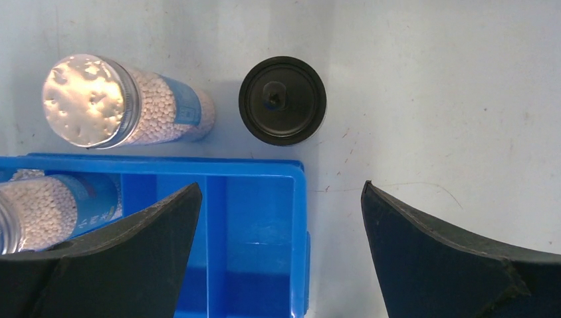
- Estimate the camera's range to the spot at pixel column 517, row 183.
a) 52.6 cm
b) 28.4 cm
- b
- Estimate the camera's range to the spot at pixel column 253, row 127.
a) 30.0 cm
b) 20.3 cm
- b
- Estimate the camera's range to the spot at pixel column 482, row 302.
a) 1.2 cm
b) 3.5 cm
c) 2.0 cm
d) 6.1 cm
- d
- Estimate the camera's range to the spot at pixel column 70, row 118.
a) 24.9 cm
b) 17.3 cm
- b
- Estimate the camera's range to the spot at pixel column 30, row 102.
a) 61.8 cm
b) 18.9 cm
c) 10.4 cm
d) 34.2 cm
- d
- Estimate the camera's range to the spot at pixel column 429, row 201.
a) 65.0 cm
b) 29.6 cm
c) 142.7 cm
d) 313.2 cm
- b
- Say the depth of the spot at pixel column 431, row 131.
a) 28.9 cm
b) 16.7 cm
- a
